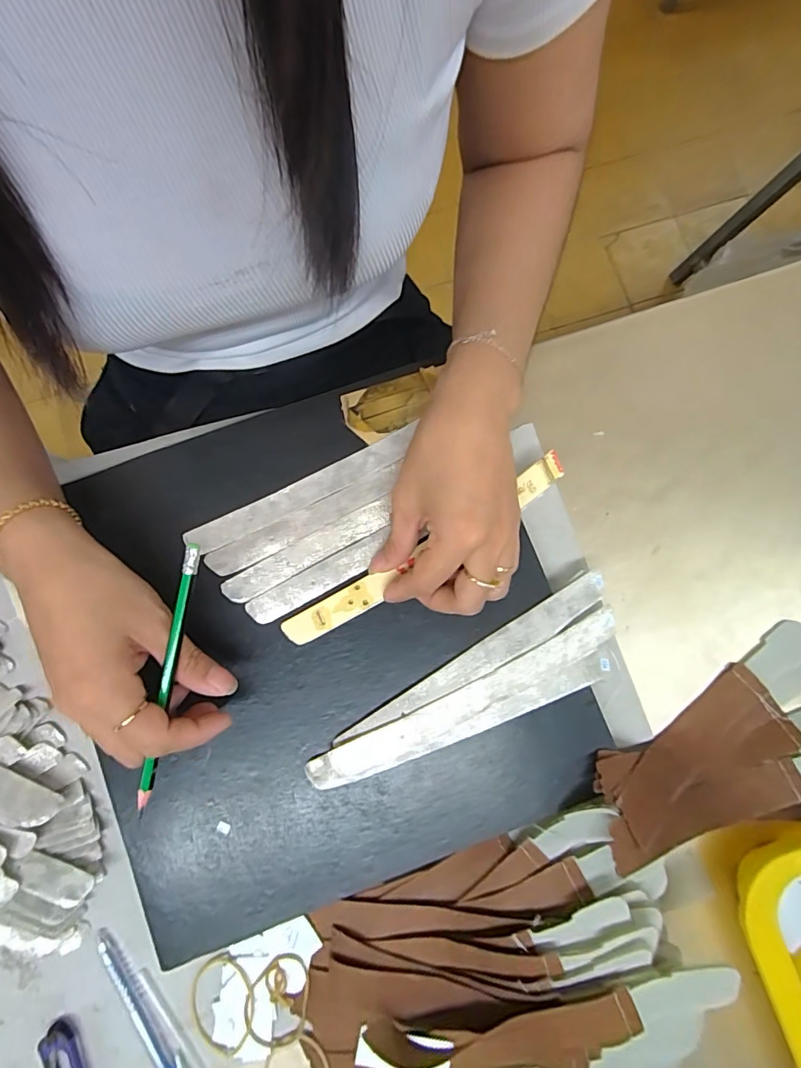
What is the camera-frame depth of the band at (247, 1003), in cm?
29.0
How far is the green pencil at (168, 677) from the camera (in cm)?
25.5
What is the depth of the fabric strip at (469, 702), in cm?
29.6
